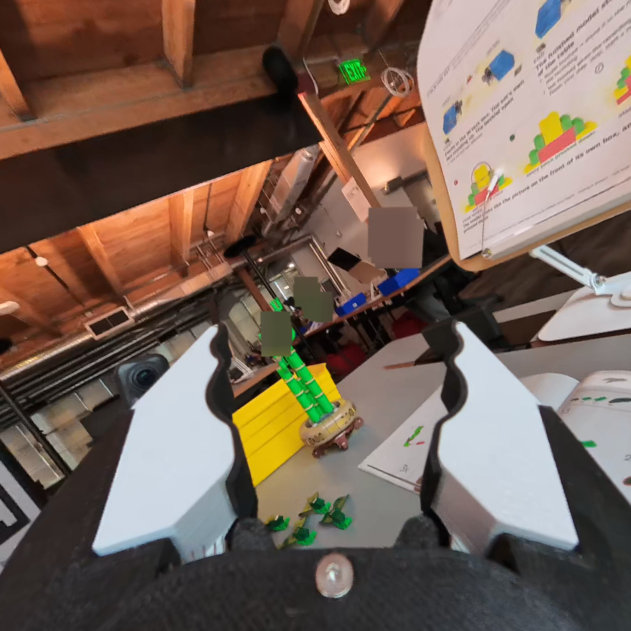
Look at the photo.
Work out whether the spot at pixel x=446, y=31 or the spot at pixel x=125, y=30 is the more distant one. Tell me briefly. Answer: The farther one is the spot at pixel x=125, y=30.
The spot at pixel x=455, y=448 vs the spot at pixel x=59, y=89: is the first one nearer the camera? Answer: Yep.
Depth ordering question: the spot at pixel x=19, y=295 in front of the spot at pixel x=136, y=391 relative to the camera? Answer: Nope.
